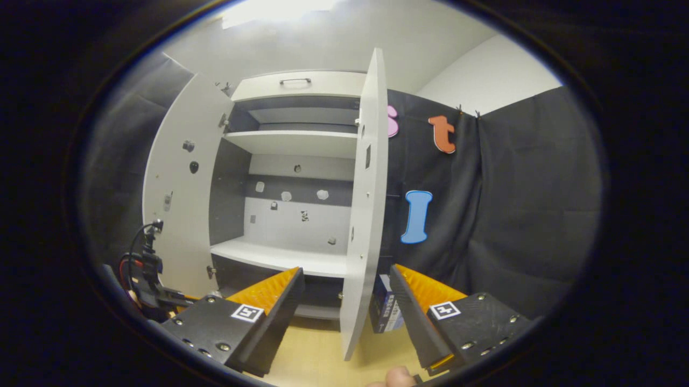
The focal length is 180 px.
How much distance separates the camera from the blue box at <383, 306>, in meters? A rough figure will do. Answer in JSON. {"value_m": 0.47}
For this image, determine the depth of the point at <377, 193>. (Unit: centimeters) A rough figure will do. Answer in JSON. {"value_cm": 20}
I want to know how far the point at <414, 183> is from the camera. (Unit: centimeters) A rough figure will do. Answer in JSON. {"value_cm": 76}
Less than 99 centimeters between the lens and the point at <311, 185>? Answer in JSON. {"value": true}
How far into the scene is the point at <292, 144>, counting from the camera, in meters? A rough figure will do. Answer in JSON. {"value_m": 0.54}
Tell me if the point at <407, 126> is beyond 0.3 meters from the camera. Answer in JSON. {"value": true}
